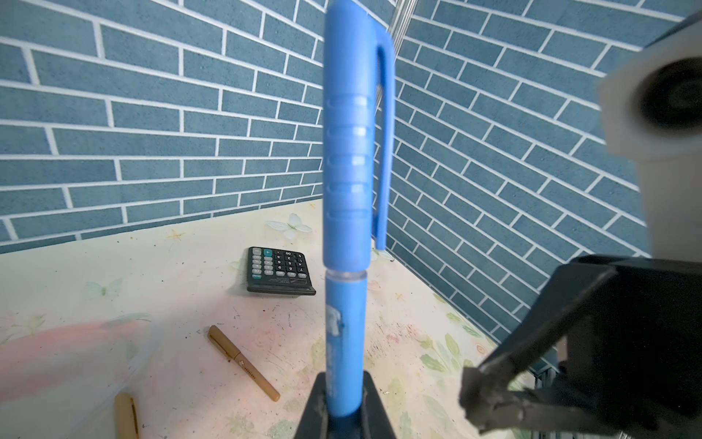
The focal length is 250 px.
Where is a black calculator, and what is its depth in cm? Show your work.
Pixel: (276, 270)
Opposite edges: (247, 268), (308, 273)
Size in pixels = sqrt((308 - 247)**2 + (273 - 268)**2) = 61 px
Physical size ~ 11.6 cm
Depth = focal length * physical size / size in pixels = 250 * 11.6 / 61 = 47.5 cm
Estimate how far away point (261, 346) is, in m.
0.38
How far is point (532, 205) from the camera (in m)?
0.54
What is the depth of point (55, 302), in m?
0.33
